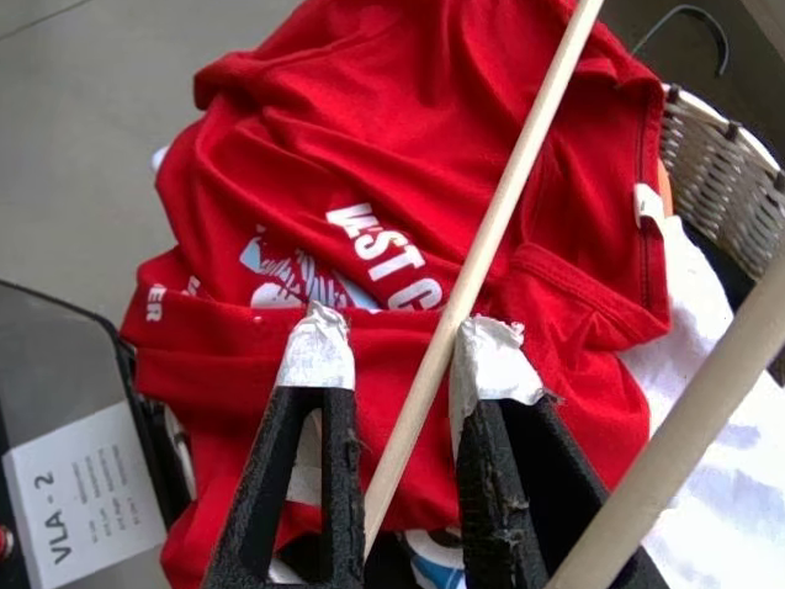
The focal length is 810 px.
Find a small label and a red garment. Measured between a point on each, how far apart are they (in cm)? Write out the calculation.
Small label: at (88, 518), depth ≈ 52.5 cm
Red garment: at (328, 175), depth ≈ 41.5 cm
Difference across the image ≈ 25.4 cm
Depth difference = 52.5 - 41.5 = 11.0 cm
Distance = √(difference across the image² + depth difference²) = √(25.4² + 11.0²) = 27.7 cm
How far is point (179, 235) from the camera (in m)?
0.438
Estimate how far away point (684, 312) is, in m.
0.392
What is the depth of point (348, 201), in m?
0.417
